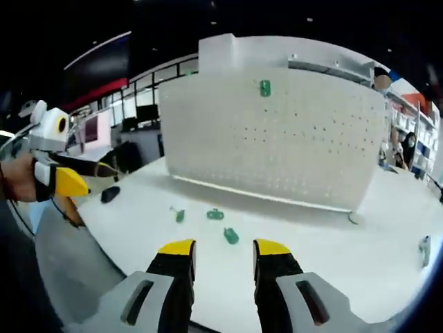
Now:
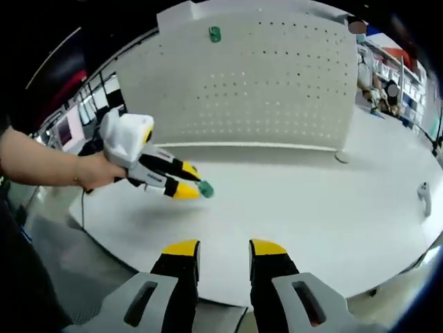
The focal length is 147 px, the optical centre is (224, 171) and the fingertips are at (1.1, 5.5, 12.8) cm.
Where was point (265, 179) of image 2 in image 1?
[279, 233]
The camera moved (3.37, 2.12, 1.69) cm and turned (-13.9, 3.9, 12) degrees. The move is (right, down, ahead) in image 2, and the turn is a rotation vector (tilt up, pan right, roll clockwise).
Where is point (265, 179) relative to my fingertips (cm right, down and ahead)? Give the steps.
Match in image 1: (279, 233)
Lens distortion: too large to triangulate
Depth by eye ≈ 30.8 cm
Right of the camera ≈ 8.9 cm
Down from the camera ≈ 1.6 cm
From the fingertips = (right, down, depth) - fingertips = (8.9, 1.6, 30.8) - (1.1, 5.5, 12.8) = (7.8, -3.9, 18.0) cm
Is that point where the fingertips would close? no
